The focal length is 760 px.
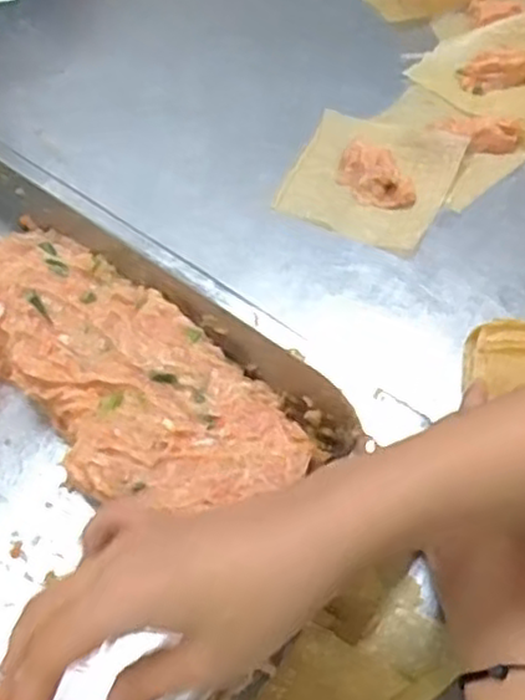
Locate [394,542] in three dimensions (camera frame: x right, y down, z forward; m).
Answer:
(0.047, 0.069, 0.276)

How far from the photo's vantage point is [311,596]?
268 mm

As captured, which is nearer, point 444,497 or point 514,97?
point 444,497

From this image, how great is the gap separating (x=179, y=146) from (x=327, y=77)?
14.2cm

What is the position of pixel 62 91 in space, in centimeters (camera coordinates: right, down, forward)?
(-17.0, -22.1, 63.5)

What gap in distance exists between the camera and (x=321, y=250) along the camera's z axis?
0.535 m

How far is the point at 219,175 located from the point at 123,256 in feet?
0.489

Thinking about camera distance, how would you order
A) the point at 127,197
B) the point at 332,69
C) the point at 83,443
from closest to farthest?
the point at 83,443 < the point at 127,197 < the point at 332,69

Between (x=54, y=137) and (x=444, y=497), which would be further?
(x=54, y=137)

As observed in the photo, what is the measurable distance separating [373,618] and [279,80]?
0.450 m

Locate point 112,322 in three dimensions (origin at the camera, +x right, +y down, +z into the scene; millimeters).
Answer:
(-92, -17, 462)

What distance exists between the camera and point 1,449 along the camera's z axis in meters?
0.459

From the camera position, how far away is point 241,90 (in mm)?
647

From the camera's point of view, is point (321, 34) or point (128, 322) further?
point (321, 34)

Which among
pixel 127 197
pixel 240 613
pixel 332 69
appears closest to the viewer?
pixel 240 613

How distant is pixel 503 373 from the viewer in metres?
0.454

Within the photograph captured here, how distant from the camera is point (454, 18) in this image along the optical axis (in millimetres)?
653

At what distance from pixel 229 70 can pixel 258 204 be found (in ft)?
0.553

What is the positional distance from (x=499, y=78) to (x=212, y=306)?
338mm

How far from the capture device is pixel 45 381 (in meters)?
0.440

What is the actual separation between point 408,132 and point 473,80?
0.271 feet

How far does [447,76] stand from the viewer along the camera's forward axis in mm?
618

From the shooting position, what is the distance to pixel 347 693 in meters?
0.359
